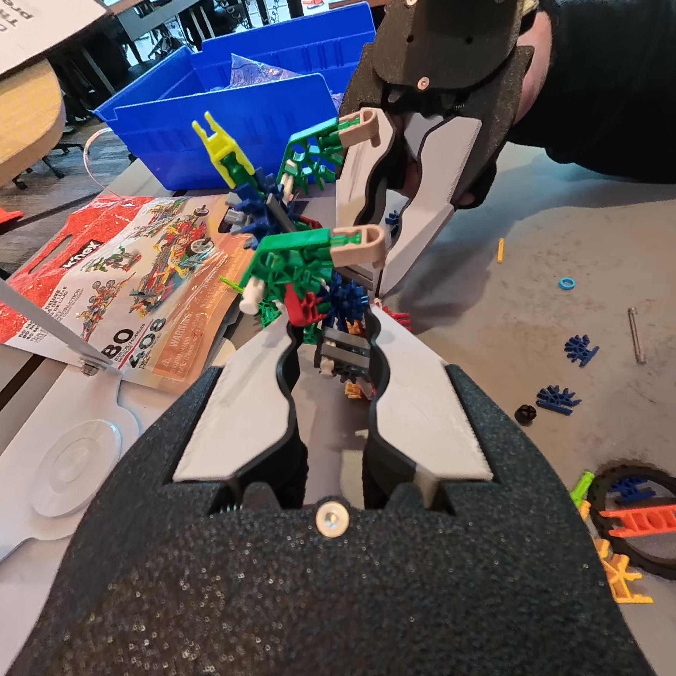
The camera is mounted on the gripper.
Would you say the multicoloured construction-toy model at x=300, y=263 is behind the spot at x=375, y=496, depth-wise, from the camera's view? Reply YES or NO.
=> NO
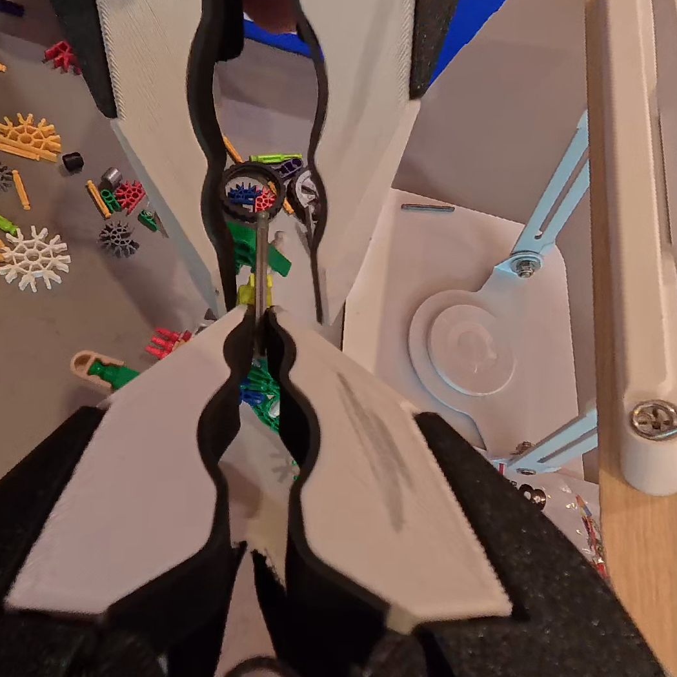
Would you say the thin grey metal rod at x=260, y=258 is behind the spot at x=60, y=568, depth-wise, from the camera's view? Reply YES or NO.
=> YES
